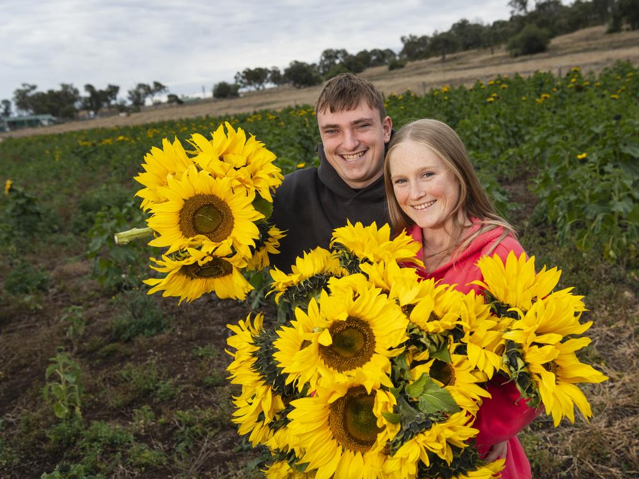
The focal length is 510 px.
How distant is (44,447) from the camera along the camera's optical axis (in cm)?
341

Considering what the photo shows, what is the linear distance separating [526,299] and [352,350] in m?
0.44

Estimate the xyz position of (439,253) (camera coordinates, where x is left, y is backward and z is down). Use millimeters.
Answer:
(-446, -1879, 52)

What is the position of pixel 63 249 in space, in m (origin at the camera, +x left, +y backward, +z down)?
(4.08, -8.07, 0.16)

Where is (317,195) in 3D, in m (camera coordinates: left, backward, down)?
(0.01, -2.49, -0.22)

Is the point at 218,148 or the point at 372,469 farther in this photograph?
the point at 218,148

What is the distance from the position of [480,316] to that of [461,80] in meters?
29.4

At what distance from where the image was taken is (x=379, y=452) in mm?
1080

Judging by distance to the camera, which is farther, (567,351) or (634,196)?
(634,196)

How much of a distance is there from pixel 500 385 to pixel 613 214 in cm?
434

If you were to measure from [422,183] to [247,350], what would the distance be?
84cm

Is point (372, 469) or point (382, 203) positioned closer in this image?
point (372, 469)

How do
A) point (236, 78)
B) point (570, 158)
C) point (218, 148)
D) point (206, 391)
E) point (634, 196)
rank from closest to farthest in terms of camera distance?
1. point (218, 148)
2. point (206, 391)
3. point (634, 196)
4. point (570, 158)
5. point (236, 78)

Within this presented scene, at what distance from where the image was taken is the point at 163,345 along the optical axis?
15.3 feet

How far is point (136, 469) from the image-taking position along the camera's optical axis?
10.5 ft

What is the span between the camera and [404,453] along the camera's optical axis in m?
1.00

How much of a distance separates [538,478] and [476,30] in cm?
6295

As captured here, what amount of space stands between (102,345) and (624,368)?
172 inches

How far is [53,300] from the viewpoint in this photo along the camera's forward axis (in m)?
6.05

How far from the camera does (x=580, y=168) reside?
5.06 metres

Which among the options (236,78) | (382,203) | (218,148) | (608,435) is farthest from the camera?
(236,78)

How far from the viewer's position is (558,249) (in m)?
5.03

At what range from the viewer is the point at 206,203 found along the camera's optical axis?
4.93ft
